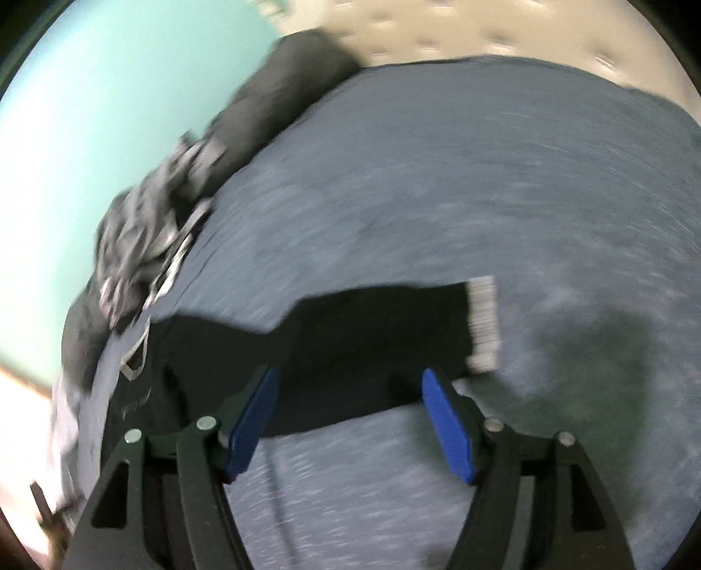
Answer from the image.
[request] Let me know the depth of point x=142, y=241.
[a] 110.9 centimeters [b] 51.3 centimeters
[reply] [b] 51.3 centimeters
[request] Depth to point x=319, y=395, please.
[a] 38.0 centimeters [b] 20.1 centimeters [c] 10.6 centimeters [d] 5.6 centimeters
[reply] [b] 20.1 centimeters
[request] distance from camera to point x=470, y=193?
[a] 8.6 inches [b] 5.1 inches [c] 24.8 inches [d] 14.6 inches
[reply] [a] 8.6 inches
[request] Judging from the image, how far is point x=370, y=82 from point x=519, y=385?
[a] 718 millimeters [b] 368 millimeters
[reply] [a] 718 millimeters
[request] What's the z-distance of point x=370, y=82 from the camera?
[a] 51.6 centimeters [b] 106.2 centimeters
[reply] [a] 51.6 centimeters
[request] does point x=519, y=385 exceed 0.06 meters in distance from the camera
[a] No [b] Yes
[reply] [b] Yes
